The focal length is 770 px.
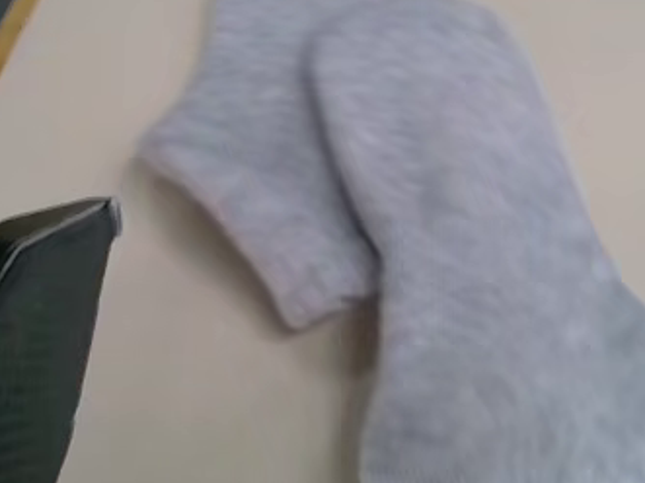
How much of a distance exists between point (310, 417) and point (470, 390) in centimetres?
3.6

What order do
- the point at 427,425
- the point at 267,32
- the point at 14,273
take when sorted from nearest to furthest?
the point at 14,273
the point at 427,425
the point at 267,32

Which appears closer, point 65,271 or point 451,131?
point 65,271

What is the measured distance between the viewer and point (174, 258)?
0.571 ft

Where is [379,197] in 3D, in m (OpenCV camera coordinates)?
(0.014, -0.011, 0.191)

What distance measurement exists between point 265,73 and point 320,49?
0.063 ft

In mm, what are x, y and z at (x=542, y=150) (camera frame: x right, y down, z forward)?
(63, -26, 218)

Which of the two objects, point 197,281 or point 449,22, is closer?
point 197,281

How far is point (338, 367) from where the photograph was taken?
0.165 m

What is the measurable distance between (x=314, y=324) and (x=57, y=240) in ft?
0.302

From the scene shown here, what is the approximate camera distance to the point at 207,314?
167 millimetres

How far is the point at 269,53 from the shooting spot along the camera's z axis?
22.3 centimetres

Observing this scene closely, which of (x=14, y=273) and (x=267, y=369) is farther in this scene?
(x=267, y=369)

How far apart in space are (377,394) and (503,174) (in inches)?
3.04

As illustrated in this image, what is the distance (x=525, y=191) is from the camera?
206 mm

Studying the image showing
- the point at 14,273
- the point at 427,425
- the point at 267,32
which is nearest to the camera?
the point at 14,273

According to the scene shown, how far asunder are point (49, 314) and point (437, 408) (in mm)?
102

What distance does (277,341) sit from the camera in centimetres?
16.6

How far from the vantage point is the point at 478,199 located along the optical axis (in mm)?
200

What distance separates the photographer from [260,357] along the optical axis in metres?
0.163

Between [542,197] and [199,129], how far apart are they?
0.094 meters

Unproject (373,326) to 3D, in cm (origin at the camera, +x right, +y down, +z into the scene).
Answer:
(1.1, 1.9, 17.3)

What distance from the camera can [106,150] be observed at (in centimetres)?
19.1
